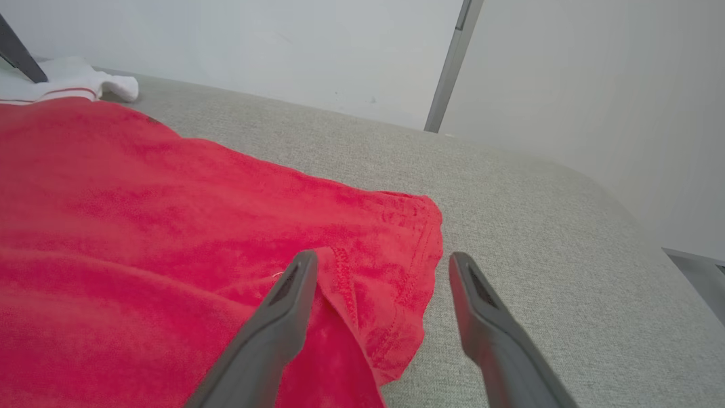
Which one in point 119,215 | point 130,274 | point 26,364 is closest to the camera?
point 26,364

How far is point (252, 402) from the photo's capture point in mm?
65

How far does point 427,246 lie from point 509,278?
58 mm

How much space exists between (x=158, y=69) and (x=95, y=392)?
59.0 centimetres

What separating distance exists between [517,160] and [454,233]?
177 mm

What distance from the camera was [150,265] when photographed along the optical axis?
16.2 centimetres

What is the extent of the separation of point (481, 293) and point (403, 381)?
9.0 cm

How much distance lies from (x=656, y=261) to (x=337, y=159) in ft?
0.93

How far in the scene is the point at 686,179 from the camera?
624 millimetres

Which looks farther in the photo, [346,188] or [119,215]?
[346,188]

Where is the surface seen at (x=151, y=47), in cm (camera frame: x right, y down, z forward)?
(-34.1, -25.2, 54.5)

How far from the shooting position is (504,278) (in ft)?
0.68

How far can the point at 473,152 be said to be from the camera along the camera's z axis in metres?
0.35

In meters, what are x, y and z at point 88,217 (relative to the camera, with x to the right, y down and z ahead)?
(-0.144, 0.007, 0.178)

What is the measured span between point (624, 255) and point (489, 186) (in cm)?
12.1

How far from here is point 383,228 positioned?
0.21 meters

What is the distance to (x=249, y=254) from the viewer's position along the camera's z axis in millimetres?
176

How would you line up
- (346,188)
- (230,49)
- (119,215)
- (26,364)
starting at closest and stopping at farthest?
(26,364), (119,215), (346,188), (230,49)

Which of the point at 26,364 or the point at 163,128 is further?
the point at 163,128

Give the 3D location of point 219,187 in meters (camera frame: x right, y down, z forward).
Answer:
(-0.088, -0.010, 0.210)

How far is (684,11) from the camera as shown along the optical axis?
445mm

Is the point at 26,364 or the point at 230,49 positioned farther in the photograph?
the point at 230,49

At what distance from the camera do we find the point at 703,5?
43.6 cm
